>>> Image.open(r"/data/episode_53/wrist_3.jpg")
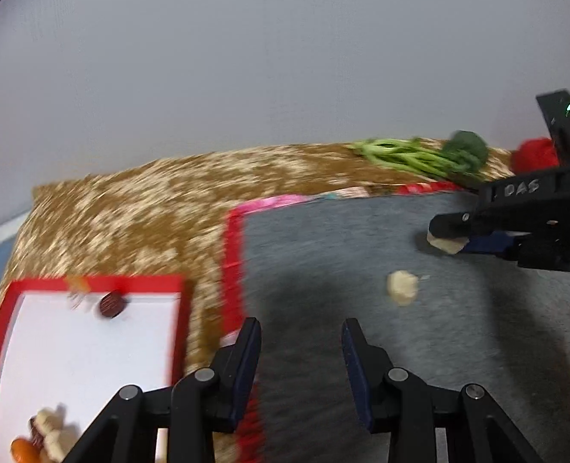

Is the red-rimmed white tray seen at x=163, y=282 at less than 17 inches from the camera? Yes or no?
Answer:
Yes.
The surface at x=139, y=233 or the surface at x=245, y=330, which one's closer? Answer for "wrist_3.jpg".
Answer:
surface at x=245, y=330
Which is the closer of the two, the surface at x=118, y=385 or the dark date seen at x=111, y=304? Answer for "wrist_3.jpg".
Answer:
surface at x=118, y=385
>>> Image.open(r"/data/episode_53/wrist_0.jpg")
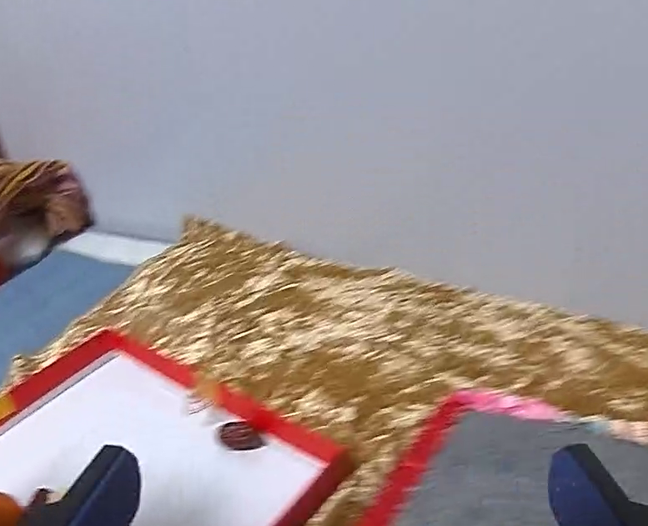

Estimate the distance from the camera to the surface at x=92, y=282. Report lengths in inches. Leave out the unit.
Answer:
22.9
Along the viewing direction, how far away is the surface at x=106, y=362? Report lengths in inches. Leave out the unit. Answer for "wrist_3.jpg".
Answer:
6.0
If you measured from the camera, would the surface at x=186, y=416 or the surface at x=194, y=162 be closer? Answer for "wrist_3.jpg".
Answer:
surface at x=186, y=416
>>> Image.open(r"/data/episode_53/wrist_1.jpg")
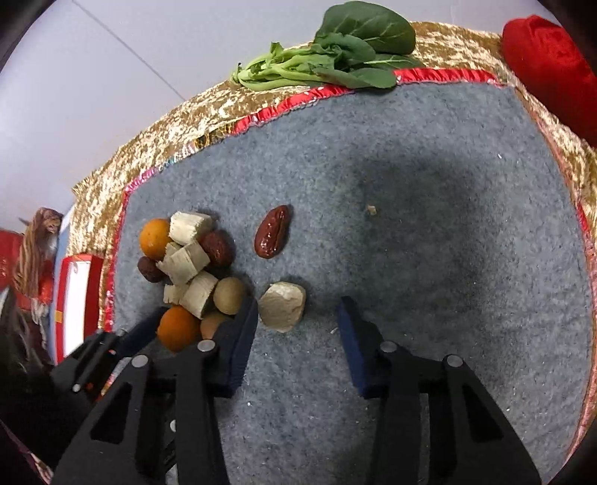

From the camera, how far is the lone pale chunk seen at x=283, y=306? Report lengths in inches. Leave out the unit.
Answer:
4.6
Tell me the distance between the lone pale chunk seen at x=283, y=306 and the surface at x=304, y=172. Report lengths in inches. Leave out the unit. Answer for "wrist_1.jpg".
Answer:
3.2
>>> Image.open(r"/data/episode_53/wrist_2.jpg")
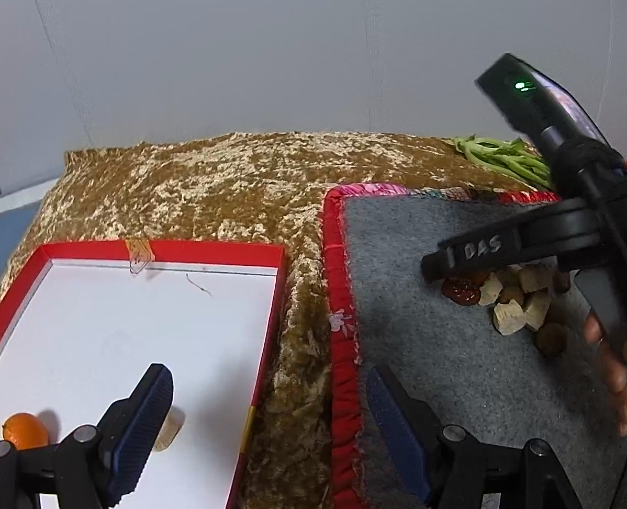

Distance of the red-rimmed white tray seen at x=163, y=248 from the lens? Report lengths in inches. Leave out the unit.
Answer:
9.2
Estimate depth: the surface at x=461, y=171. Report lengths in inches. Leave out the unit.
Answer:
12.5
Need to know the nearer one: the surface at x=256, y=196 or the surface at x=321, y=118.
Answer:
surface at x=256, y=196
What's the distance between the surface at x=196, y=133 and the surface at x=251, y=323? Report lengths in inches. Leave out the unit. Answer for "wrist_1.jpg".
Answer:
8.2
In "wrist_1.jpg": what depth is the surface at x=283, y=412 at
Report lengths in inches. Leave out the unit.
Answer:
4.1
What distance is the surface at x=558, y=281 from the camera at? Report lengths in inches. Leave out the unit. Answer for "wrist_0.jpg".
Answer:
15.6
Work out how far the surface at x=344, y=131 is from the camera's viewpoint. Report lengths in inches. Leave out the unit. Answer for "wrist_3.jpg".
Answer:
14.1
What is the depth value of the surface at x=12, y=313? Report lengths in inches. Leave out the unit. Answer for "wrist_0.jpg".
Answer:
21.9
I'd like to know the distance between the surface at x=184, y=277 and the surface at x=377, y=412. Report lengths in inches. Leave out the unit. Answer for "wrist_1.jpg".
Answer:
5.4
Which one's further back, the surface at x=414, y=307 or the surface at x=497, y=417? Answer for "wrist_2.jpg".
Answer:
surface at x=414, y=307
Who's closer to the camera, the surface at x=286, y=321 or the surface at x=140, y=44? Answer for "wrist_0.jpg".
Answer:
surface at x=286, y=321
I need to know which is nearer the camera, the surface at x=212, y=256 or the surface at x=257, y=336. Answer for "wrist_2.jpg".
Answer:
surface at x=257, y=336
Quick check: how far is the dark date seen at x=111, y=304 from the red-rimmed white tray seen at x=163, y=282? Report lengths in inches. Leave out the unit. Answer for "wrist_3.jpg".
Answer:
2.2
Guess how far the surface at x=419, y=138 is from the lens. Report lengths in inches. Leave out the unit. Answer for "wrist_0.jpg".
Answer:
16.3
